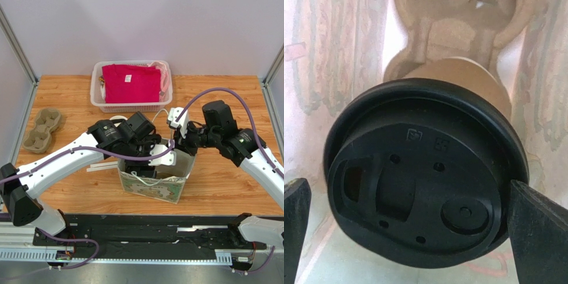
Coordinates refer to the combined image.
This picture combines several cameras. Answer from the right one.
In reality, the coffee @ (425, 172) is 8.0 cm wide.
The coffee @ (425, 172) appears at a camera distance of 14.3 cm.
